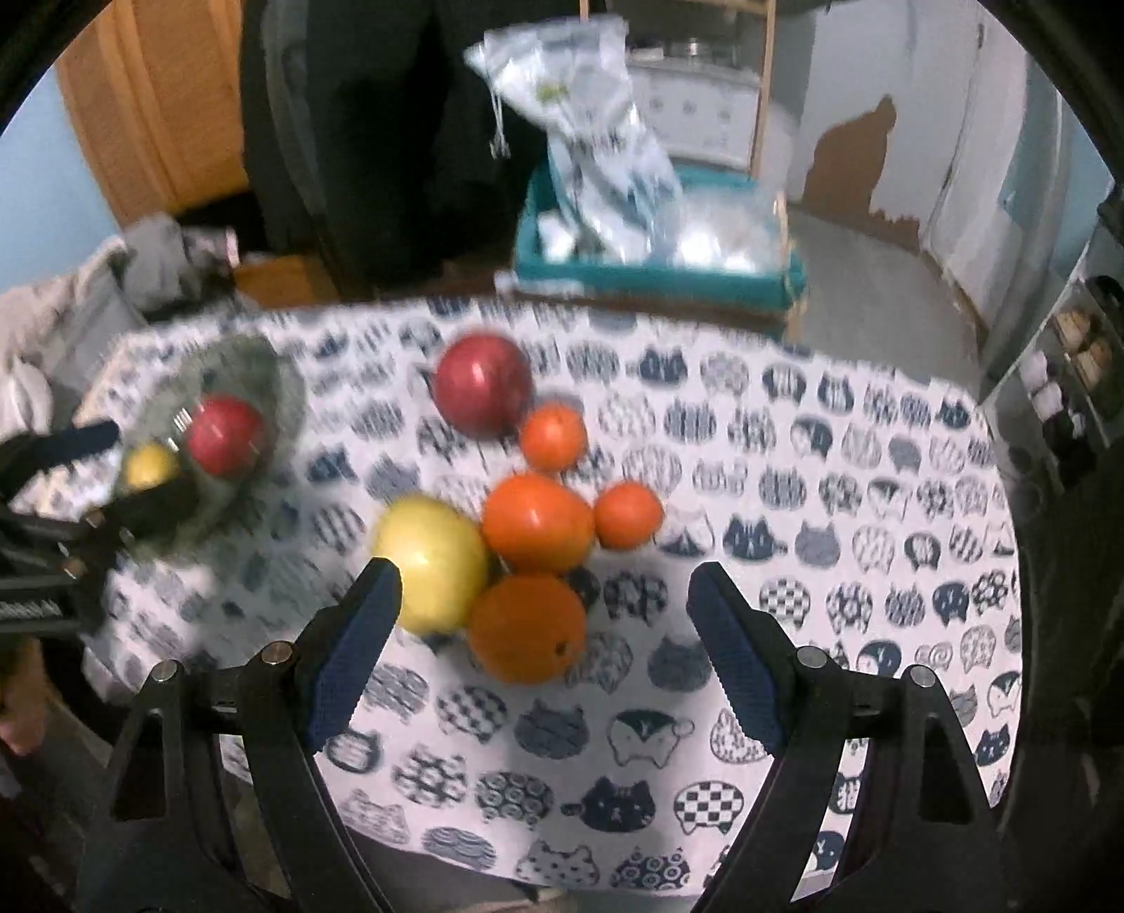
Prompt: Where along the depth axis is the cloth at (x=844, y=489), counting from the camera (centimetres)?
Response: 27.7 centimetres.

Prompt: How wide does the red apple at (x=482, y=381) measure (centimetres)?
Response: 6.6 centimetres.

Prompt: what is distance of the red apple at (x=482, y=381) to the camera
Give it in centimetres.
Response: 26.5 centimetres.

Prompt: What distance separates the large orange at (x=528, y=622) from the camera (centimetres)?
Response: 19.8 centimetres.

